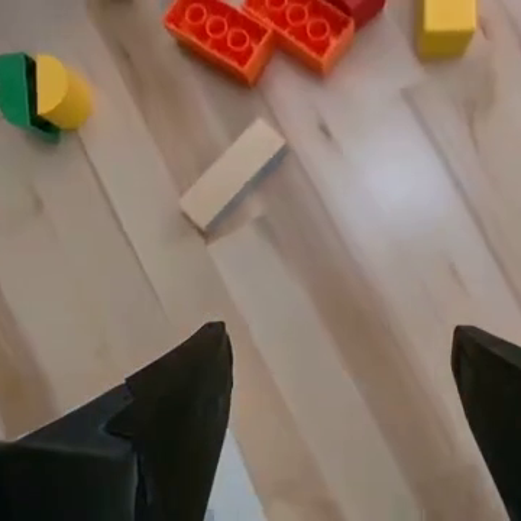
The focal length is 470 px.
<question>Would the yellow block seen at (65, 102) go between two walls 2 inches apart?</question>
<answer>yes</answer>
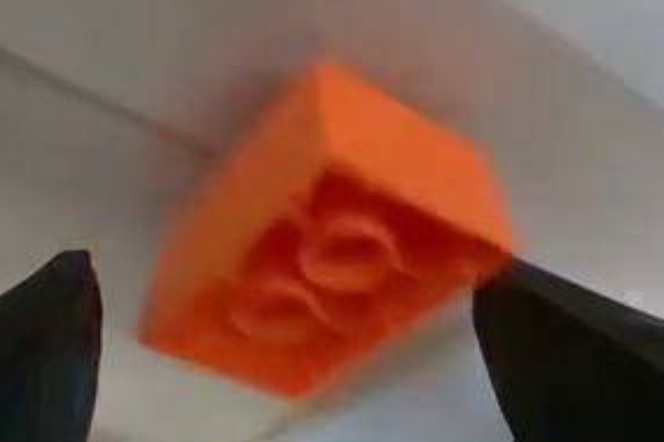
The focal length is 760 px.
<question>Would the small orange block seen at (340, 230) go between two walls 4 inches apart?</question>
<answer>yes</answer>
